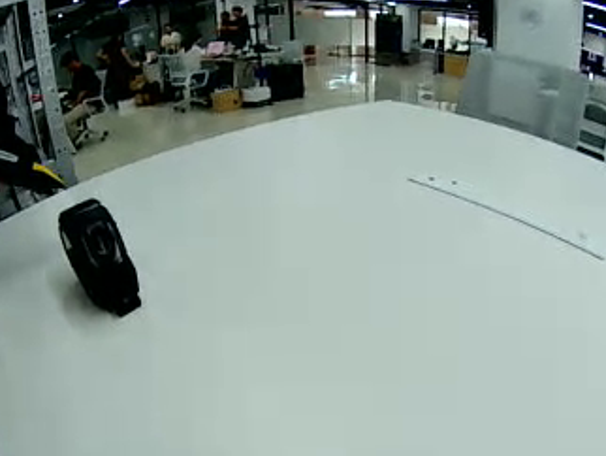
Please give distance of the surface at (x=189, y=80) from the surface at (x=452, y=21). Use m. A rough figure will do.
I'd say 4.18 meters.

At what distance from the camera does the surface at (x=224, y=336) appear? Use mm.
It's roughly 291 millimeters from the lens.

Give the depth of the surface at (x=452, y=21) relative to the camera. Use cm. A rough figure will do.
The camera is 559 centimeters from the surface at (x=452, y=21).

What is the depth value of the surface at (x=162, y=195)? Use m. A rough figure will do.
Its depth is about 0.56 meters.

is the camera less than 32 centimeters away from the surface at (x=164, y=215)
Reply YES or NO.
NO

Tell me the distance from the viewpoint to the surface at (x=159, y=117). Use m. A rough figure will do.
Its depth is about 4.89 meters.

